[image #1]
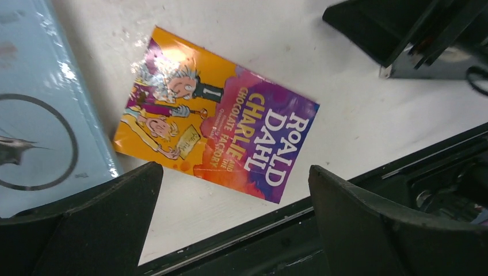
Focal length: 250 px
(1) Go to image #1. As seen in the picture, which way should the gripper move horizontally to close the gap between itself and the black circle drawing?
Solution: Left
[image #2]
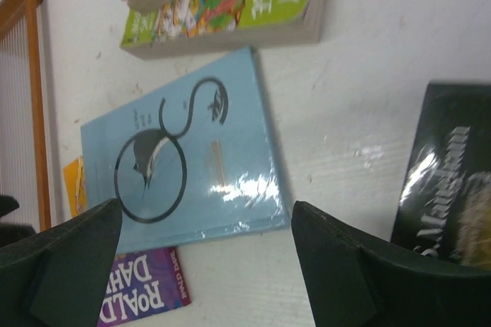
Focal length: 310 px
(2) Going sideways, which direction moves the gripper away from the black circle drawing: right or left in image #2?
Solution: Right
